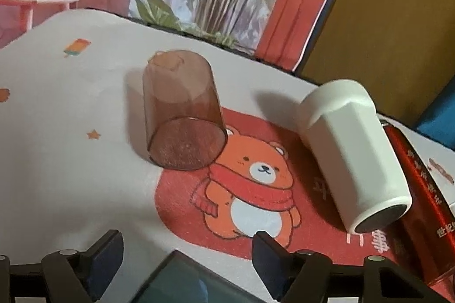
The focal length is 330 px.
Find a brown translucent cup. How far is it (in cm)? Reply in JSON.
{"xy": [186, 130], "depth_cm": 24.9}
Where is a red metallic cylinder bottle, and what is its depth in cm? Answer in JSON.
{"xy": [438, 246], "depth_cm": 23.2}
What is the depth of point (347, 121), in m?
0.275
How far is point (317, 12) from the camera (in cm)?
59.0
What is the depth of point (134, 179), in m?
0.262
